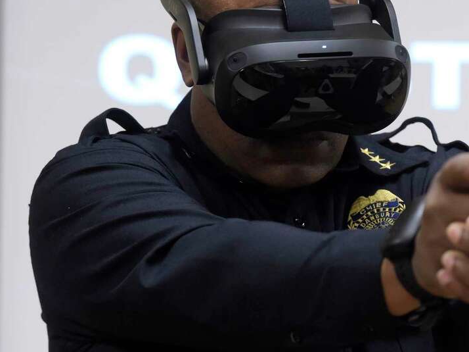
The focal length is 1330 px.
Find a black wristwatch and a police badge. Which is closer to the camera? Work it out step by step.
Black wristwatch: pixel (404, 267), depth ≈ 100.3 cm
Police badge: pixel (376, 210), depth ≈ 138.4 cm
Compare the depths: 100.3 < 138.4
Closer: black wristwatch
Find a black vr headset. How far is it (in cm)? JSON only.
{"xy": [293, 43], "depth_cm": 123.1}
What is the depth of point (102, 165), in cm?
122.0
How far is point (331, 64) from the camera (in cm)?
124.3
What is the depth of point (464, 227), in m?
0.948
